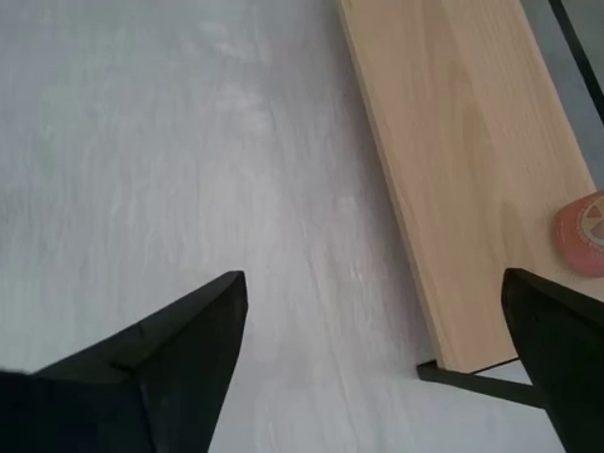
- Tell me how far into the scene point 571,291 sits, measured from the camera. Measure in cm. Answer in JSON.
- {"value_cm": 8.5}
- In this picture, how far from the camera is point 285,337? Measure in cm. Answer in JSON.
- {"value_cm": 31.4}
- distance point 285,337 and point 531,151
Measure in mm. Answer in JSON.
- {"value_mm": 268}
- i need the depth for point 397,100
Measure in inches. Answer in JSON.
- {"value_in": 13.2}
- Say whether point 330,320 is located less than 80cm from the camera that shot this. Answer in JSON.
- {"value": true}
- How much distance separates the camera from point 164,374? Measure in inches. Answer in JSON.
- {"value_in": 2.7}
